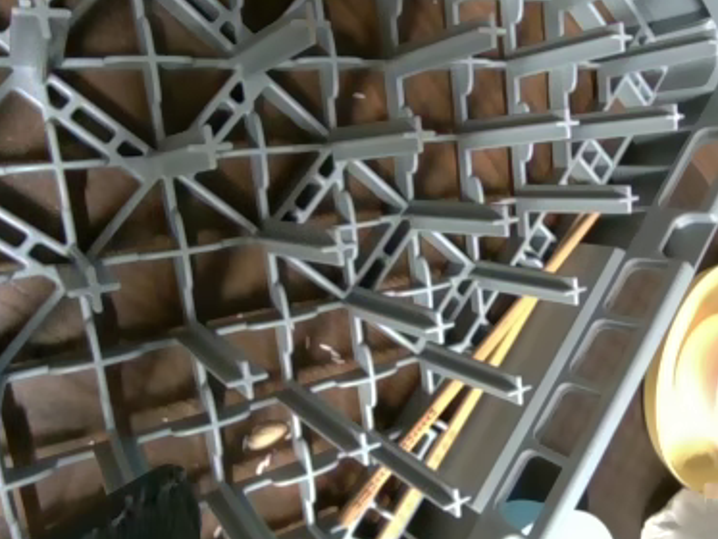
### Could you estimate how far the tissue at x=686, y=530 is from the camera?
0.443 meters.

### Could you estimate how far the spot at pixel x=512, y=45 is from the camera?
0.341 meters.

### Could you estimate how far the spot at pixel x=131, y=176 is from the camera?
0.270 meters.

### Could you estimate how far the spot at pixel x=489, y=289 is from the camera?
0.327 meters.

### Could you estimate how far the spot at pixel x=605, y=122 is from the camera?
0.326 meters.

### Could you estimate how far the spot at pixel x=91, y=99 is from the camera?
0.262 meters.

